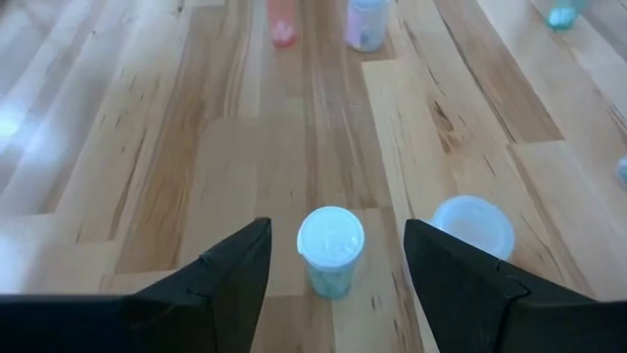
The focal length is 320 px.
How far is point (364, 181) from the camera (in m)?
0.210
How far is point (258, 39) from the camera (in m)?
0.301
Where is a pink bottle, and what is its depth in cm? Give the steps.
Position in the image: (277, 25)
Endpoints: (269, 24), (294, 22)
Apparent size = √((294 - 269)² + (24 - 22)²) = 25 px
True size ≈ 2.3 cm
Distance from the camera = focal length · true size / apparent size = 320 · 2.3 / 25 = 29.4 cm
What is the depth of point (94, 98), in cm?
26.6
